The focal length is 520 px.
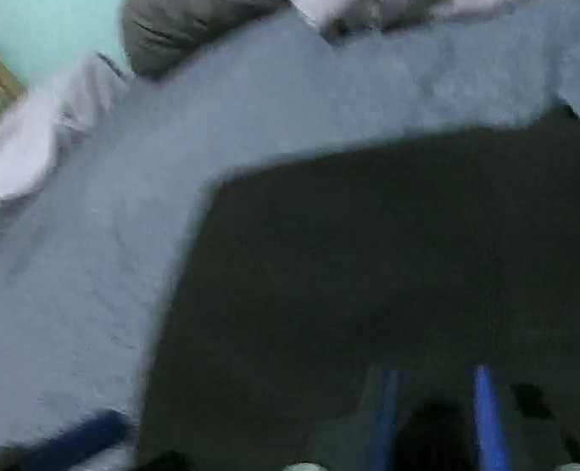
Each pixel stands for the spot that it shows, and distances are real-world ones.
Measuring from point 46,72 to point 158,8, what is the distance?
3.354ft

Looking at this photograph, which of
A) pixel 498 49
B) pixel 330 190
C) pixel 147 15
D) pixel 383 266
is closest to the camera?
pixel 383 266

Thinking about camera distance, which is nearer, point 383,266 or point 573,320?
point 573,320

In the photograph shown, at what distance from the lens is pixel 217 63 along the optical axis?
89.3cm

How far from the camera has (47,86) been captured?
142.1cm

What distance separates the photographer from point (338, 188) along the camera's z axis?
19.9cm

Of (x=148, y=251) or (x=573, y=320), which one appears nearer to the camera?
(x=573, y=320)

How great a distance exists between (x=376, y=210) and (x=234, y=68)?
26.59 inches

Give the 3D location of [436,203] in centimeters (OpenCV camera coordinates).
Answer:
(4.9, -1.1, 16.9)

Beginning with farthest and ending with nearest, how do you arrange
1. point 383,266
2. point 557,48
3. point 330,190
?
point 557,48 > point 330,190 > point 383,266

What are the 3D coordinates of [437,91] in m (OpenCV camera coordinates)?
(0.111, -0.113, 0.381)

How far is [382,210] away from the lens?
0.180m

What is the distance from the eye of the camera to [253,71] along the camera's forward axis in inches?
27.95

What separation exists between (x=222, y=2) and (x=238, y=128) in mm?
482

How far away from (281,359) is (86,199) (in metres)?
0.714

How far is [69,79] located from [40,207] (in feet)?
1.645

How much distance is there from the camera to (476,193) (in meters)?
0.162

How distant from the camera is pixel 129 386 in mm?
346

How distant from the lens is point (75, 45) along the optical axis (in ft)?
5.219

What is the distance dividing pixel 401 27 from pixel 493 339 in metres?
0.473

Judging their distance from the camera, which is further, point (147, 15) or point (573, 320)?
point (147, 15)

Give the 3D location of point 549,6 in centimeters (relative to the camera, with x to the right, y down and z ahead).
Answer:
(21.9, -20.9, 39.0)

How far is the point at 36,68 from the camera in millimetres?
1744
